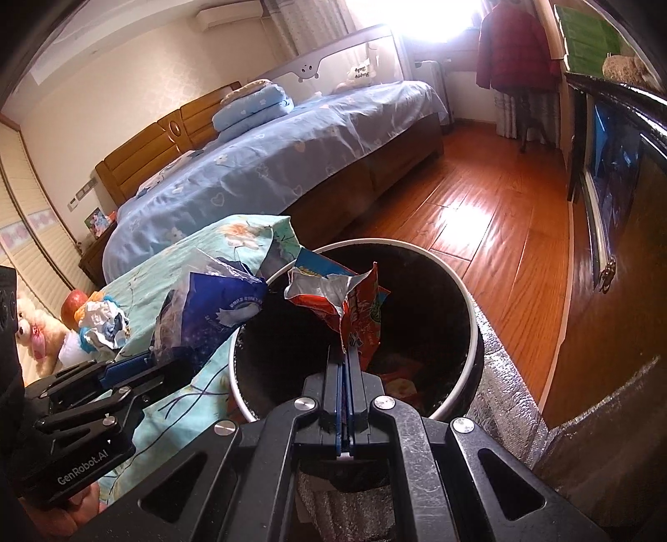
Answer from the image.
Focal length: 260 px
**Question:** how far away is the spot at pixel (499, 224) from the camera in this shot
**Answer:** 85.9 centimetres from the camera.

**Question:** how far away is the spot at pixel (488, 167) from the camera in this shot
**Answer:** 119.3 centimetres from the camera.

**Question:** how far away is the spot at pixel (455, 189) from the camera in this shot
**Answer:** 110.2 centimetres from the camera.

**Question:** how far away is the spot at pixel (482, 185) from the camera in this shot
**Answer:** 107.4 centimetres from the camera.

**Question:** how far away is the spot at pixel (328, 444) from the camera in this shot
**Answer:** 6.6 centimetres from the camera.

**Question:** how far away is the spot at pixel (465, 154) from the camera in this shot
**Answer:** 136.1 centimetres from the camera.

